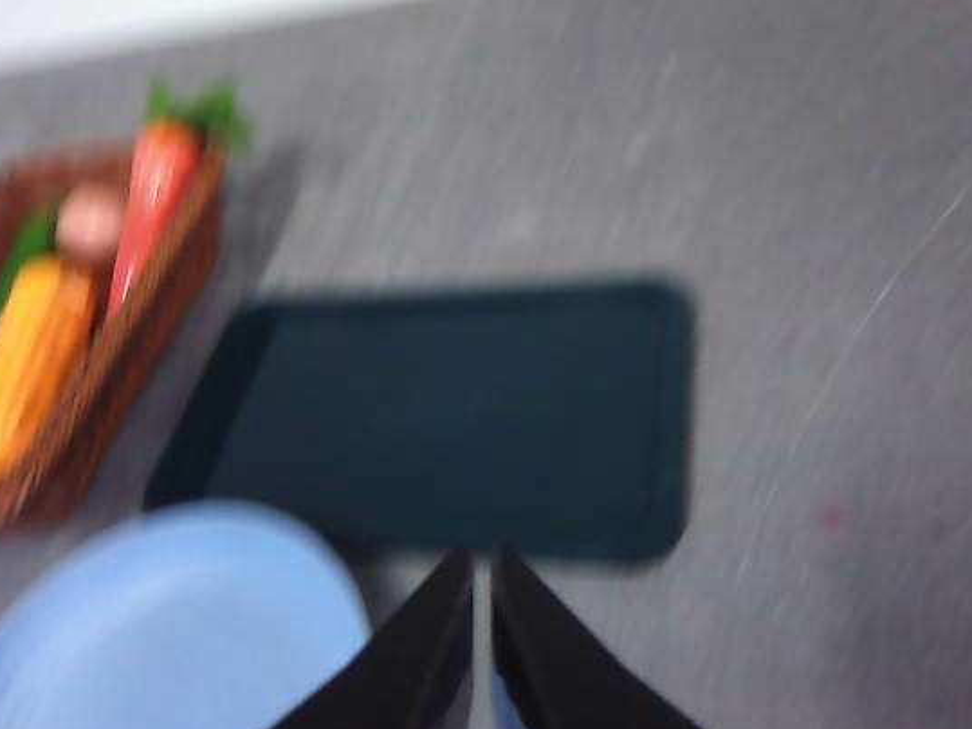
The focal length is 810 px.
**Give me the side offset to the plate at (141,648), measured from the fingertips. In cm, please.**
About 15.2 cm to the left, I think.

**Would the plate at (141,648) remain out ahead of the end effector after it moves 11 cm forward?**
yes

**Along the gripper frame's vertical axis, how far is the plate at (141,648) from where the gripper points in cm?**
Target offset 17.7 cm down.

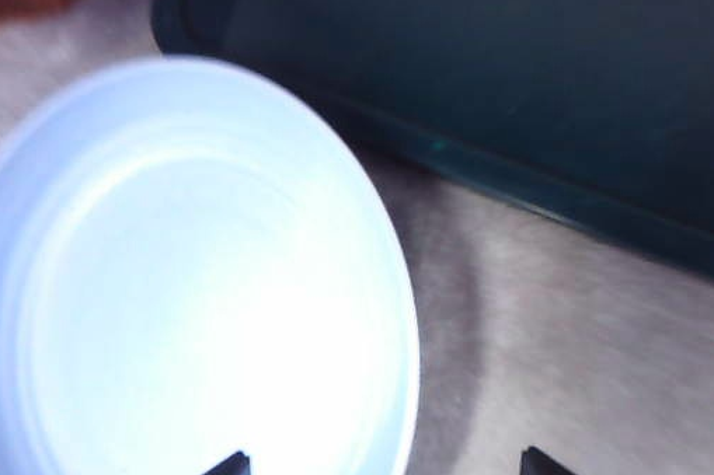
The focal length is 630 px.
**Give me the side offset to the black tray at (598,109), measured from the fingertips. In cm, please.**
About 6.0 cm to the right, I think.

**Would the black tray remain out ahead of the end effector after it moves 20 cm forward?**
no

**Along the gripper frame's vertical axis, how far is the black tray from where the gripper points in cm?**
Target offset 6.2 cm up.

